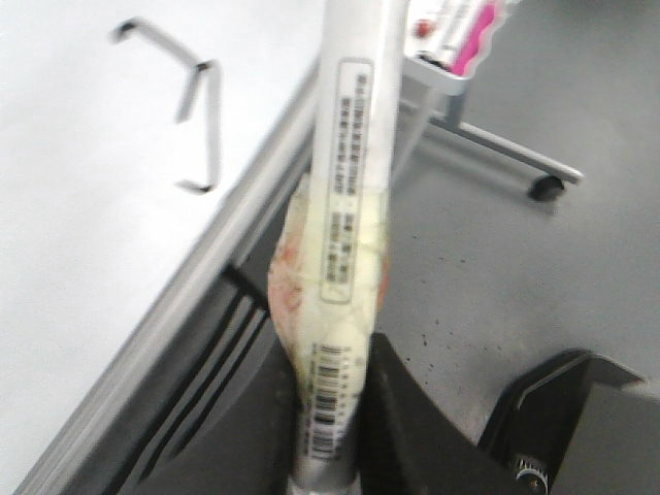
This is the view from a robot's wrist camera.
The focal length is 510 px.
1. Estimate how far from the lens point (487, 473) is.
6.6 centimetres
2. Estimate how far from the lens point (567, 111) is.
120.5 centimetres
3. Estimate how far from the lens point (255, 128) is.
26.6 centimetres
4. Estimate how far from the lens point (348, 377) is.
9.8 centimetres
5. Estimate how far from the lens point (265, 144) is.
27.3 centimetres
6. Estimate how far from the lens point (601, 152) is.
116.2 centimetres
